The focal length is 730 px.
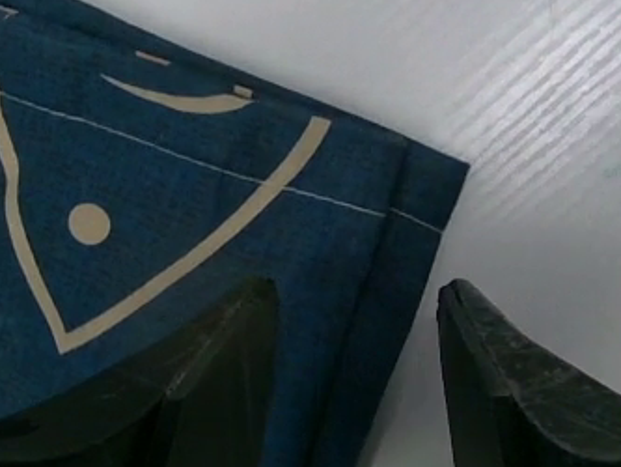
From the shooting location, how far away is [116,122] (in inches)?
7.32

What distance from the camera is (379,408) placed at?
171 mm

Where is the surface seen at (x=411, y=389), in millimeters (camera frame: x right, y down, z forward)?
(24, 36, 169)

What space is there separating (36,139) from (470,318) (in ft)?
0.42

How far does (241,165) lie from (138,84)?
33 mm

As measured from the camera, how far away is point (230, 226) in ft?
0.59

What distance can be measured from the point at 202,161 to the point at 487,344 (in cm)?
10.0

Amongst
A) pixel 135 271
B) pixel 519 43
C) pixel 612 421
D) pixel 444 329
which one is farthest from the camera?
pixel 135 271

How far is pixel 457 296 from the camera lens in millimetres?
128

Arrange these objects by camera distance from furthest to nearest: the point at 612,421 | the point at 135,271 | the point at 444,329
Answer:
the point at 135,271 → the point at 444,329 → the point at 612,421

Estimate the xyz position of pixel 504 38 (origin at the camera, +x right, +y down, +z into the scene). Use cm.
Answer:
(4.5, -4.5, 16.4)

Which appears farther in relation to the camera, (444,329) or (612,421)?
(444,329)

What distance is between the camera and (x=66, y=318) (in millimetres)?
190

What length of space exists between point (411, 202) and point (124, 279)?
0.07 meters

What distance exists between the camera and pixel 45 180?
19.2 cm

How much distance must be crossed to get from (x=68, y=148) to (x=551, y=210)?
0.12m

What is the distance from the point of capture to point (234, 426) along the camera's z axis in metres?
0.11

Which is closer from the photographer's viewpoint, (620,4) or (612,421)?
(612,421)

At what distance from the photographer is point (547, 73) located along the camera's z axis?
6.35 inches

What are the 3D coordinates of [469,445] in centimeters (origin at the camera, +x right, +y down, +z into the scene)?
(2.2, 2.9, 9.9)

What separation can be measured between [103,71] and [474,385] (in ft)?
0.43

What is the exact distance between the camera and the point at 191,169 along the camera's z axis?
7.13 inches
